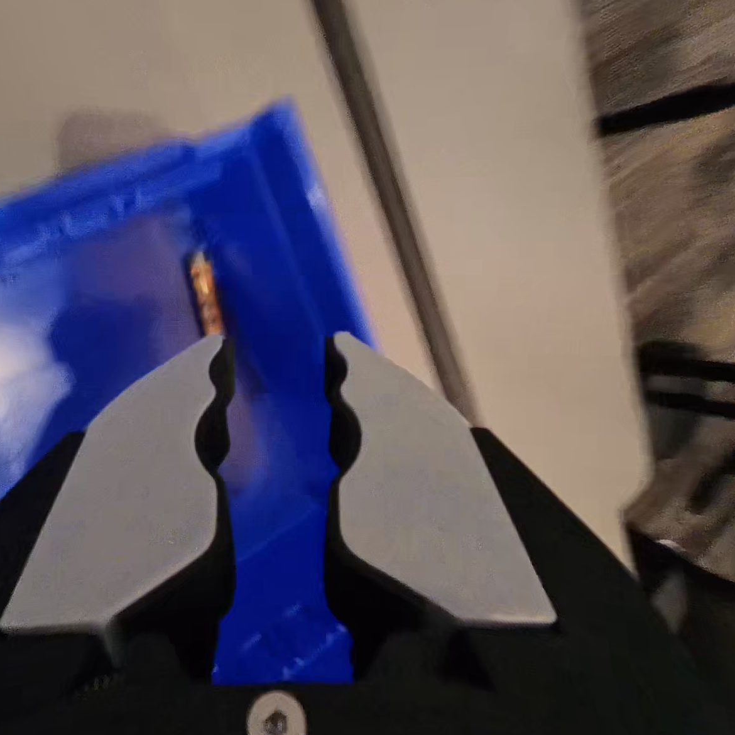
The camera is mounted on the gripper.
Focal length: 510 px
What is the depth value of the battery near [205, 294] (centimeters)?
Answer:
23.1
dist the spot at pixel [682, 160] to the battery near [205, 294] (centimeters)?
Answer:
185.7
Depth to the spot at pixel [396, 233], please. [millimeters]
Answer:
302
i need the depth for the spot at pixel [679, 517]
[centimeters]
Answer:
207.4
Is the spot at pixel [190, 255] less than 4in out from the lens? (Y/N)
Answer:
N
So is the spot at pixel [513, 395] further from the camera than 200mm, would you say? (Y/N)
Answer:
Y
